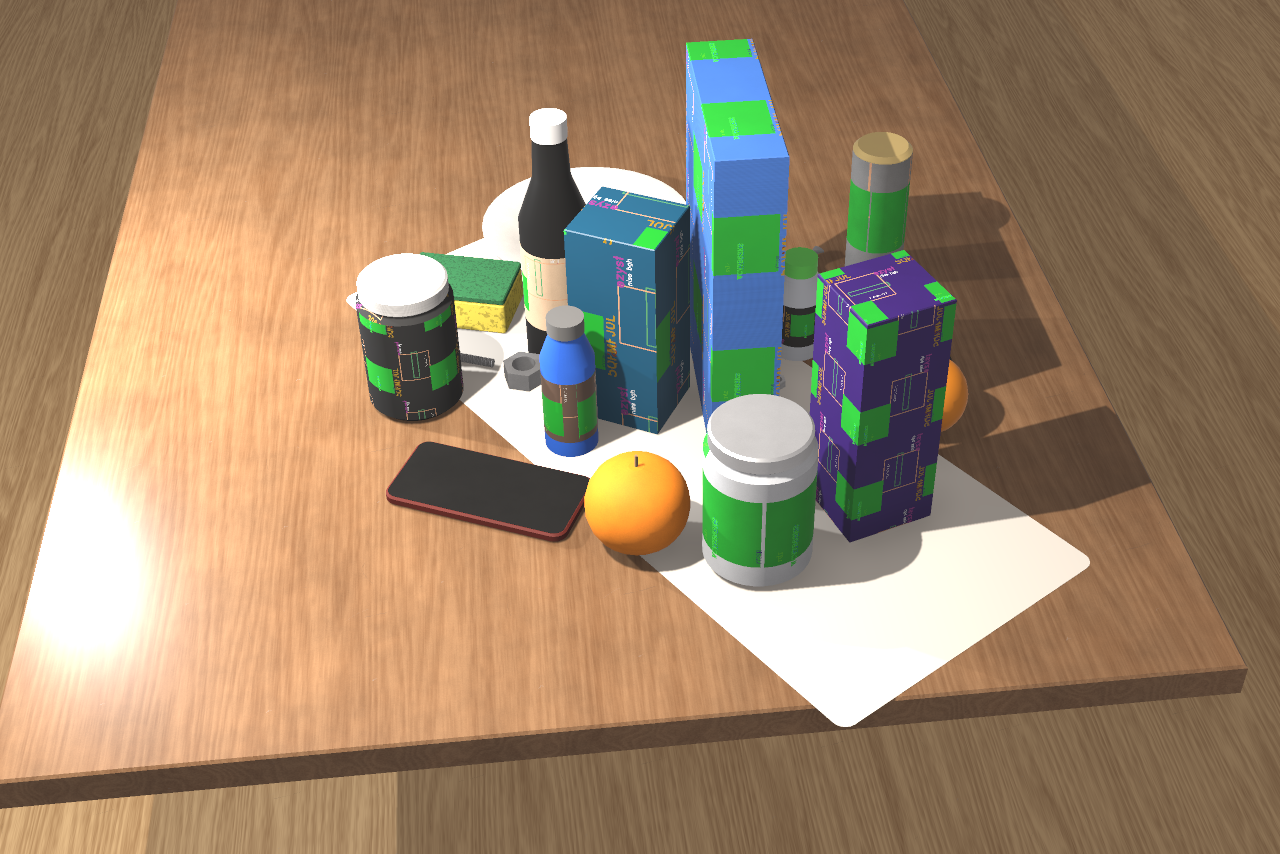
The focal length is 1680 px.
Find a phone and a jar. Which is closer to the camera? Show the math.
Phone: at (490, 491), depth ≈ 133.2 cm
Jar: at (759, 490), depth ≈ 118.7 cm
Depths: 118.7 < 133.2
Closer to the camera: jar
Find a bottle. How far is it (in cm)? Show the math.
Pixel: (799, 304)
Edge pixels: (797, 360), (802, 247)
Span in pixels = √((802 − 797)² + (360 − 247)²) = 113 px
True span ≈ 10.1 cm
Depth = focal length × true span / span in pixels = 1680 × 10.1 / 113 = 150.2 cm
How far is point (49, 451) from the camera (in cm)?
260.7
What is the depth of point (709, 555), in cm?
125.8
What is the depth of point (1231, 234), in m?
3.015
